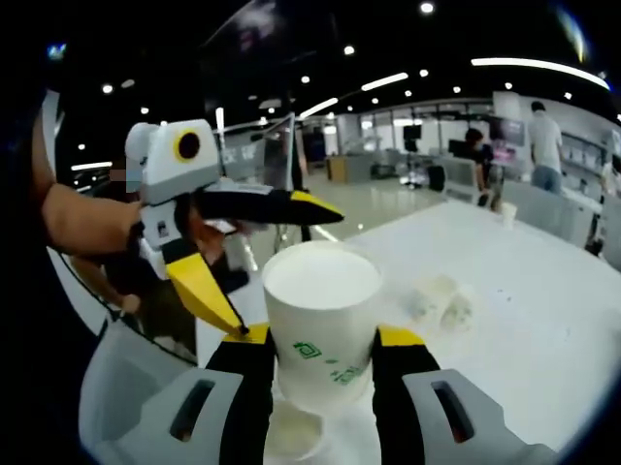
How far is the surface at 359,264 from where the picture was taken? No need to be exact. ~9 centimetres
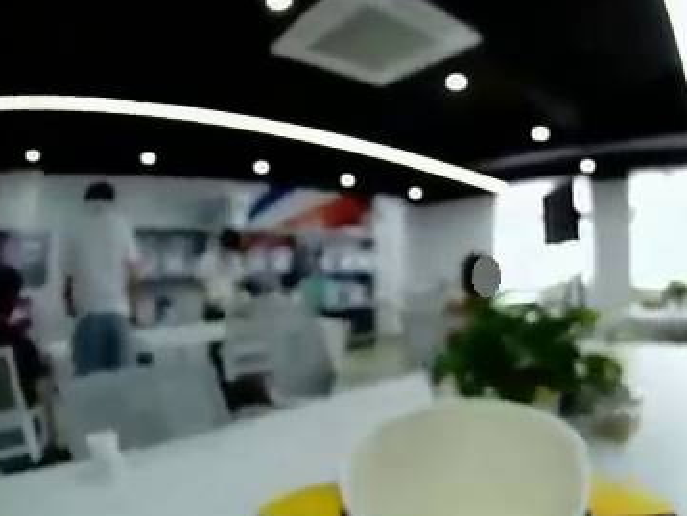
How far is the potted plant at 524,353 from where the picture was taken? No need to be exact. ~63 centimetres
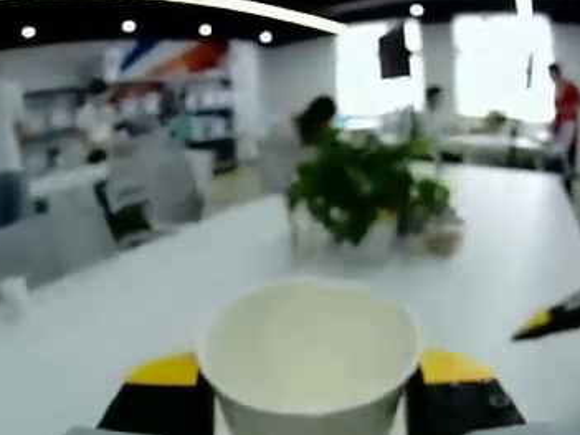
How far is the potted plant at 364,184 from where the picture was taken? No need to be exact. ~70 centimetres
